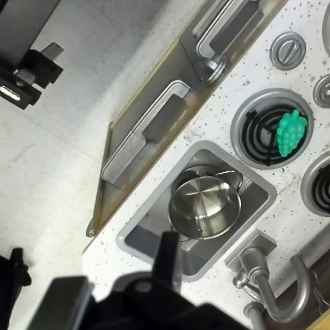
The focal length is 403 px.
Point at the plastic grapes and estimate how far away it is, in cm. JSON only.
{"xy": [290, 132], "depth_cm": 63.3}
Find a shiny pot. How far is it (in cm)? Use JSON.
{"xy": [204, 208], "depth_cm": 72.0}
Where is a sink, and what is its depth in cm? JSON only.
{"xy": [146, 230], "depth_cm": 72.2}
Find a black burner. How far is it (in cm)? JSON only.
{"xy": [255, 134], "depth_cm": 63.2}
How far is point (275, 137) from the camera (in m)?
0.64
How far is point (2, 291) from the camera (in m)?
1.22
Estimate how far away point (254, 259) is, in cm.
73.5
